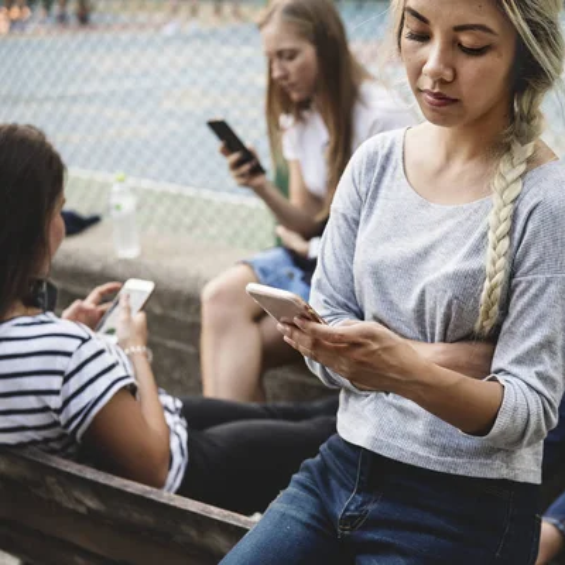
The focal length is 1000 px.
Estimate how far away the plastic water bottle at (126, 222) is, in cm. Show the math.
Edge pixels: (120, 173), (127, 259)
True size ≈ 35.1 cm
Size in the image = √((127 - 120)² + (259 - 173)²) = 86 px
Distance from the camera = focal length · true size / size in the image = 1000 · 35.1 / 86 = 408.1 cm
